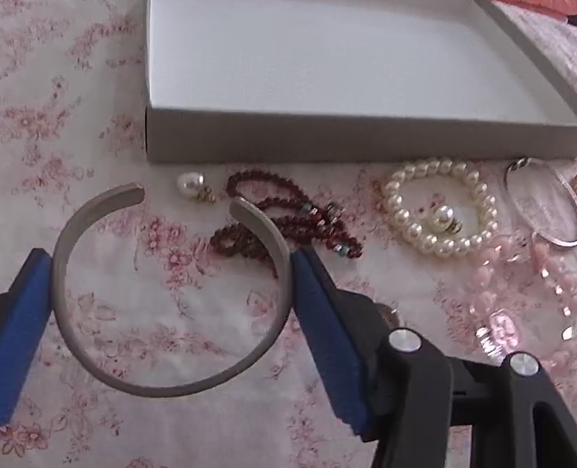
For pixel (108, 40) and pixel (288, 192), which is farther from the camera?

pixel (108, 40)

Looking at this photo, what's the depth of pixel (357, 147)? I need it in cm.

22.1

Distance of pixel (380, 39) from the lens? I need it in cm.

32.0

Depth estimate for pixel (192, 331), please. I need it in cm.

16.3

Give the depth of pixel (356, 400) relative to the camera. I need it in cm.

7.6

